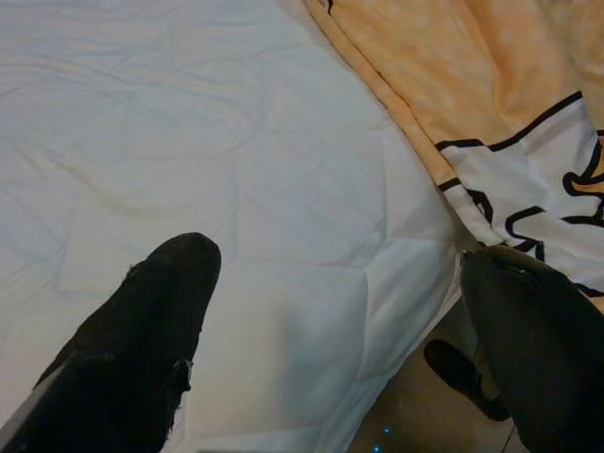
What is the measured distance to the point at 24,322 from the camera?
23.6cm

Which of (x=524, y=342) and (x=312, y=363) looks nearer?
(x=524, y=342)

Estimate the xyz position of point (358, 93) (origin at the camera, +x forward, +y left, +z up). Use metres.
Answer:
(0.310, -0.041, 0.108)

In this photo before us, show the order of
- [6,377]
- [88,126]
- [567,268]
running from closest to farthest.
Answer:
[6,377] → [567,268] → [88,126]

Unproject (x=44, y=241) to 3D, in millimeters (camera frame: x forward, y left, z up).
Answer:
(264, 181, -9)

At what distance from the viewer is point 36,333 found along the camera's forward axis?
0.764ft

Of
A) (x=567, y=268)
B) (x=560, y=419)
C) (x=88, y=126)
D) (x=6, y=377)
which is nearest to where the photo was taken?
(x=560, y=419)

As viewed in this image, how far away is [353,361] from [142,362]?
8.75 inches

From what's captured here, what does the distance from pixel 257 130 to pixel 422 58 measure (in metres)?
0.143

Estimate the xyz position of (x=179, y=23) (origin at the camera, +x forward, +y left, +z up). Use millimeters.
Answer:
(374, 124, 201)

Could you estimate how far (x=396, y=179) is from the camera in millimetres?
297

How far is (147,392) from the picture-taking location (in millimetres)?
66

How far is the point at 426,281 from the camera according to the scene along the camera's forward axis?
304 millimetres

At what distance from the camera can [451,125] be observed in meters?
0.302

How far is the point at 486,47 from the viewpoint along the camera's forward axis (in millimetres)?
328

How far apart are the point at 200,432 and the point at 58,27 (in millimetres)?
402

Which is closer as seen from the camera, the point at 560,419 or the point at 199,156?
the point at 560,419

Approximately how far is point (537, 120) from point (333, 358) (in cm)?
25.4

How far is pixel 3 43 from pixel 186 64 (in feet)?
0.628

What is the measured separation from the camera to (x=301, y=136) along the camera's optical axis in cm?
29.8

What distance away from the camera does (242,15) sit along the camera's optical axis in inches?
14.60

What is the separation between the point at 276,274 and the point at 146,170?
0.427 feet
